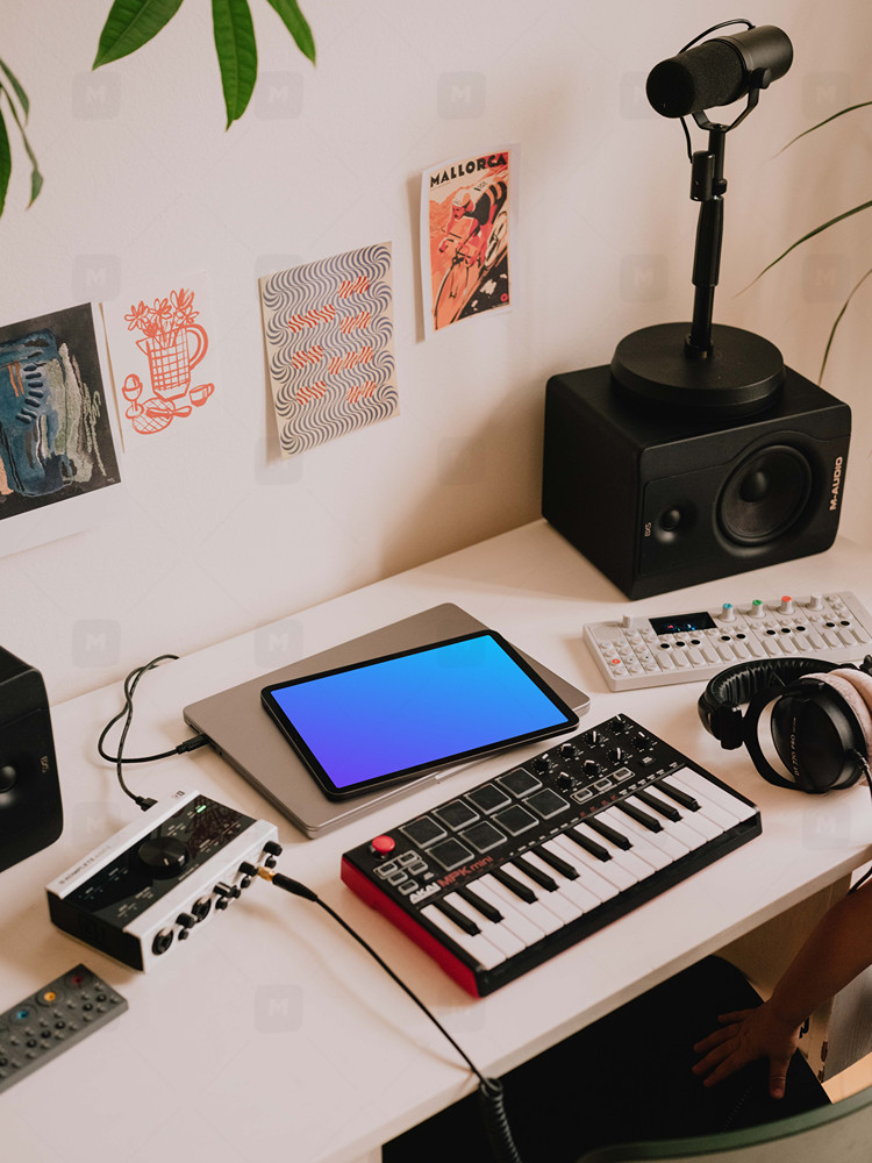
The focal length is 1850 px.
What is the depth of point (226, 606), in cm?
166.1
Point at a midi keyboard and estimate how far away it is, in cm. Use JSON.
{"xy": [548, 851], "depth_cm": 138.9}
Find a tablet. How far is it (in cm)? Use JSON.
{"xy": [414, 712], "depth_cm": 153.3}
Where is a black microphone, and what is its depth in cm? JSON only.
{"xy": [719, 71], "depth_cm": 155.6}
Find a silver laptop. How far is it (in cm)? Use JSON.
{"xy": [278, 756], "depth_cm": 150.0}
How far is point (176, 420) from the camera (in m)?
1.552
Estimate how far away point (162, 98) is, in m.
1.438
